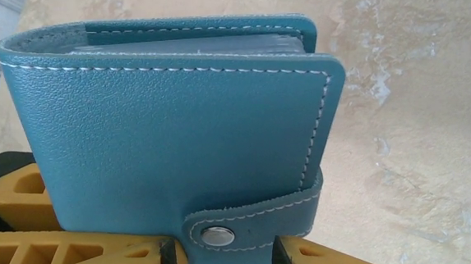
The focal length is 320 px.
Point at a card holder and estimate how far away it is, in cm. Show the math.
Pixel: (157, 134)
Opposite edges: (40, 170), (319, 159)
Size in pixels = √((319 - 40)² + (170 - 159)²) = 279 px
Physical size ≈ 7.2 cm
Depth = focal length · physical size / size in pixels = 320 · 7.2 / 279 = 8.3 cm
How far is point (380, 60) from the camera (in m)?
0.247
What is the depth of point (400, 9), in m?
0.246
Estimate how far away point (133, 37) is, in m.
0.082
